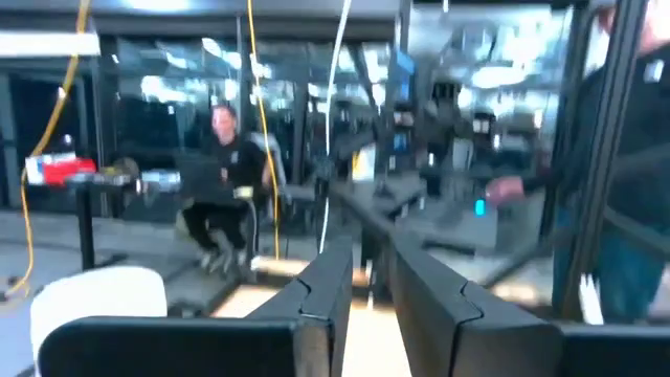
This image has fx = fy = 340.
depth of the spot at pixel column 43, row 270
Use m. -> I'd say 2.60 m.
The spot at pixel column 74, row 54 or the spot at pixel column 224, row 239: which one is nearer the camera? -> The spot at pixel column 224, row 239 is nearer the lens.
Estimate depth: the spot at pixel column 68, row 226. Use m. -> Somewhere near 3.59 m.
